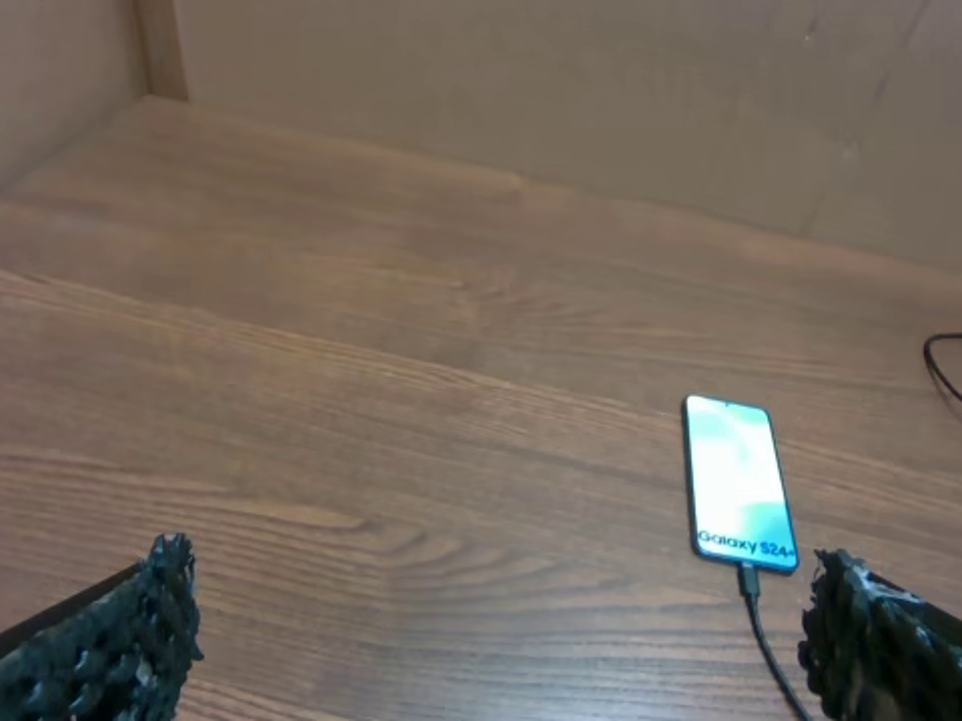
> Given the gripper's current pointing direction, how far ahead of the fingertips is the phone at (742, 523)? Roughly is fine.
around 0.30 m
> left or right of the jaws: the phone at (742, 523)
right
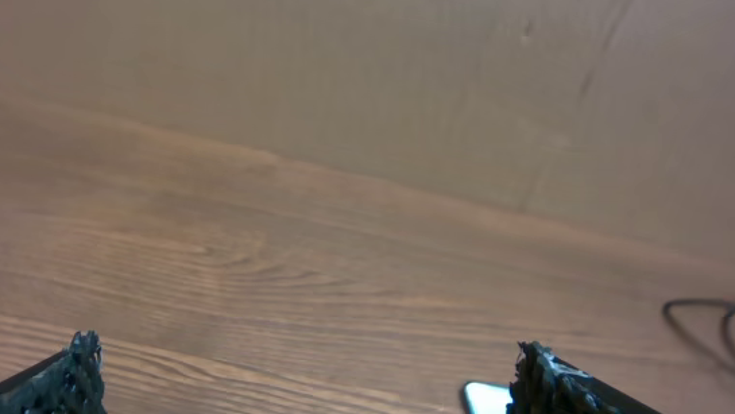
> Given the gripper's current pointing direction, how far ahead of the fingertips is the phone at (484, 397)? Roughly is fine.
around 0.15 m
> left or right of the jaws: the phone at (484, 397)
right
